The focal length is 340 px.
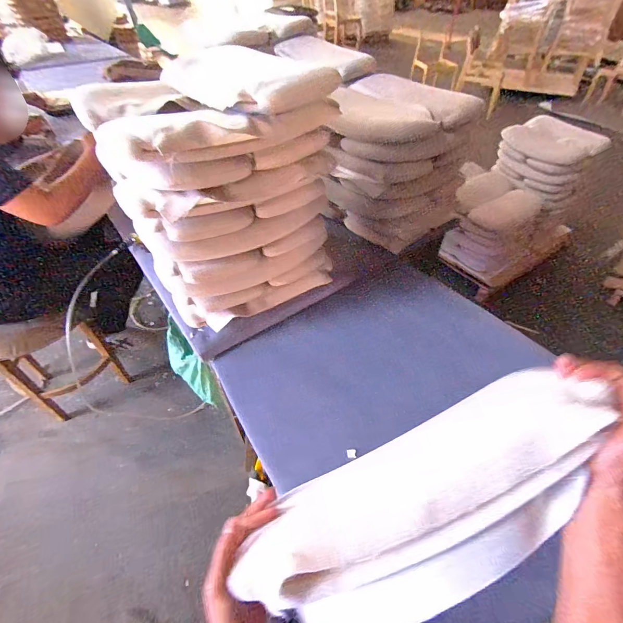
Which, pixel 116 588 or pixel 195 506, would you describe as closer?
pixel 116 588

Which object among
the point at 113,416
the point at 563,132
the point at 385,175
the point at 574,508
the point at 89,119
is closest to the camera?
the point at 574,508

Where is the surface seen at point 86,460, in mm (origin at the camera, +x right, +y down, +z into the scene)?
(-1113, 735, 1656)

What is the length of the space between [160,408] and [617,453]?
194.6 centimetres

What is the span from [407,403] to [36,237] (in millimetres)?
1394

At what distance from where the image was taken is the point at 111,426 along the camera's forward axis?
172.7 centimetres

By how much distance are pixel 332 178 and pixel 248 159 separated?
0.481m

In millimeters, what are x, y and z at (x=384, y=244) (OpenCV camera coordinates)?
(247, -229, 1139)

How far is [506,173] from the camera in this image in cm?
215.6

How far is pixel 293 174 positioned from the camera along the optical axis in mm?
744

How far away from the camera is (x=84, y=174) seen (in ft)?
3.992

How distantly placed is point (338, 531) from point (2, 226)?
1434 mm

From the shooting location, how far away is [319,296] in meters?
1.005

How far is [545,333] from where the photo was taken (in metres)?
1.853

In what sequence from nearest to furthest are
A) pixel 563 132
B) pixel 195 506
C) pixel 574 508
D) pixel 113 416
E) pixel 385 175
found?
pixel 574 508, pixel 385 175, pixel 195 506, pixel 113 416, pixel 563 132

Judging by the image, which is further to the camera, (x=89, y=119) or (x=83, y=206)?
(x=83, y=206)

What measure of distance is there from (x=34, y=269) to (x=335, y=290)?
111.7 centimetres

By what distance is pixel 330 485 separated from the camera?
1.466ft

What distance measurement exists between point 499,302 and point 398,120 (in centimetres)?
145.3

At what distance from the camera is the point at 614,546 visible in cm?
29.9

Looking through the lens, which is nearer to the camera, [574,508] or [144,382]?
[574,508]

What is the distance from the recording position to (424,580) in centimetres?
38.8

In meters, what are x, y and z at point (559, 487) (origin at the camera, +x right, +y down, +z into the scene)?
(0.240, 0.170, 0.324)
